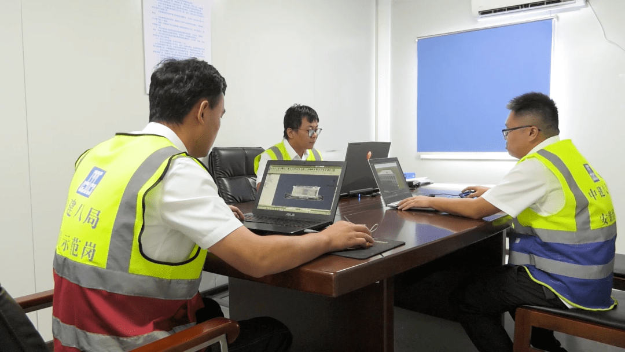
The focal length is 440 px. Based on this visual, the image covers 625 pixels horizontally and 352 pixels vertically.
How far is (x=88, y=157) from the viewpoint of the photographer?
1.18 metres

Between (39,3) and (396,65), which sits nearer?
(39,3)

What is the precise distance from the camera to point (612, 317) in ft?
4.92

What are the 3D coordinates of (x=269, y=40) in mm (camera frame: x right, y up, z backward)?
(-372, 1167, -3818)

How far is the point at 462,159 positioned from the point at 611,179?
4.42ft

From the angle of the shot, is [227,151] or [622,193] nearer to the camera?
[227,151]

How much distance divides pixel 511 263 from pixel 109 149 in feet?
5.18

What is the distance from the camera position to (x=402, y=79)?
5.16m

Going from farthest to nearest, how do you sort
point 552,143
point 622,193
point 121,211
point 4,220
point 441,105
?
point 441,105 > point 622,193 > point 4,220 > point 552,143 > point 121,211

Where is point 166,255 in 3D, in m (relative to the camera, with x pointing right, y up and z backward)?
(-0.36, -0.19, -1.08)

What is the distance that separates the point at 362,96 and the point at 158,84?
3981 millimetres

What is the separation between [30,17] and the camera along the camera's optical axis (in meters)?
2.31

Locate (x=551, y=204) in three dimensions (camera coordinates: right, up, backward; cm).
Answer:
(93, -11, -172)

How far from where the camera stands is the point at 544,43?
4.20 metres

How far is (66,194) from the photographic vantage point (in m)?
2.55

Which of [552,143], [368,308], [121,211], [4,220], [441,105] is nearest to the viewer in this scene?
[121,211]

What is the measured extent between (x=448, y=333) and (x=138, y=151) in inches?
82.8

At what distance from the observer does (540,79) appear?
4.24m

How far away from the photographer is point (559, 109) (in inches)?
163

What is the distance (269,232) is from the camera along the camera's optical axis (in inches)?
56.4

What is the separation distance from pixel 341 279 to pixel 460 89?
4121 mm

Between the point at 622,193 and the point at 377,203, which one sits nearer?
the point at 377,203

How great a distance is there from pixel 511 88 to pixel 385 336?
12.2 ft
